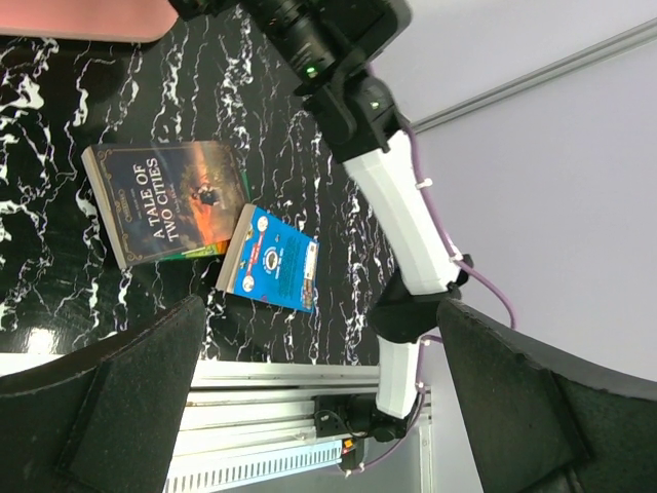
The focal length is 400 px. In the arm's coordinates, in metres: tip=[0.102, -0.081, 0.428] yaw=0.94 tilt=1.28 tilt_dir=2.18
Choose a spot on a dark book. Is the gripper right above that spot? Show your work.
Dark book: at (169, 199)
Where the gripper would land: (34, 335)
Gap right in the image ≈ 0.109 m
Gap up in the image ≈ 0.179 m
Image right, in the arm's axes = (cos(yaw), sin(yaw)) = (cos(0.94), sin(0.94)) = (0.590, 0.808)
Image up, in the arm's axes = (-sin(yaw), cos(yaw)) = (-0.808, 0.590)
Move = gap right * image right + gap up * image up = 0.109 * (0.590, 0.808) + 0.179 * (-0.808, 0.590) = (-0.080, 0.194) m
Goal = tip + move = (0.102, -0.081) + (-0.080, 0.194) = (0.022, 0.113) m
Distance to move = sqrt((-0.080)^2 + 0.194^2) = 0.210 m
Lined up (within 0.02 m)? 0.210 >= 0.02, so no
